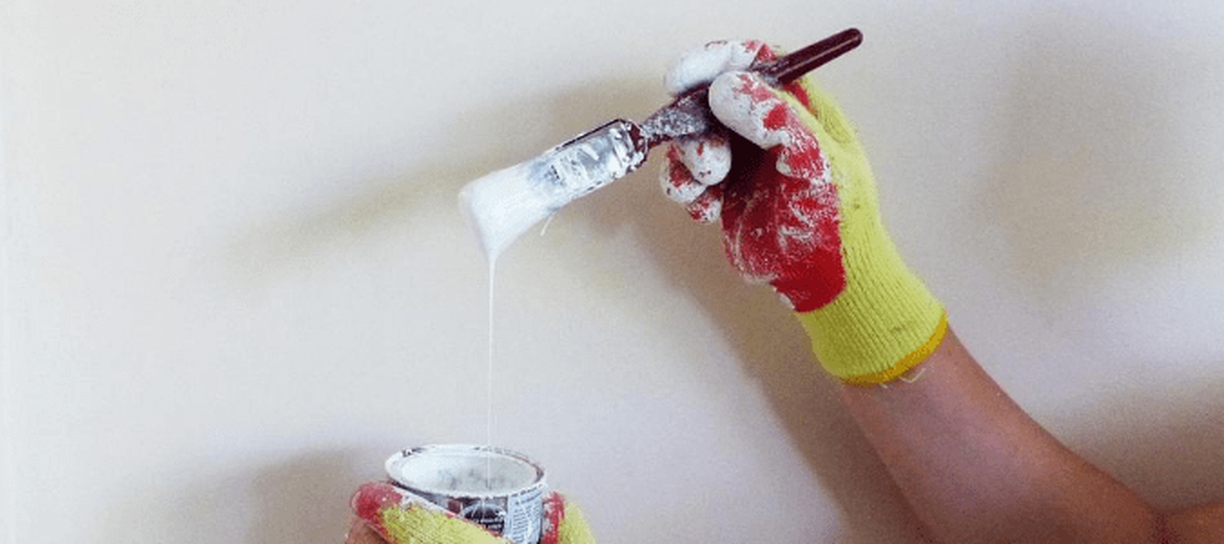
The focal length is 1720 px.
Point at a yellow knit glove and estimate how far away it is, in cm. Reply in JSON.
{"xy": [800, 213], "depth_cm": 85.8}
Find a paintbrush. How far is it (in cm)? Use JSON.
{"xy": [610, 153], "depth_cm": 82.3}
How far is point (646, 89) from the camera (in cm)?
94.5
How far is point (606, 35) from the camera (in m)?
0.933
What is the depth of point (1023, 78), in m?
0.982
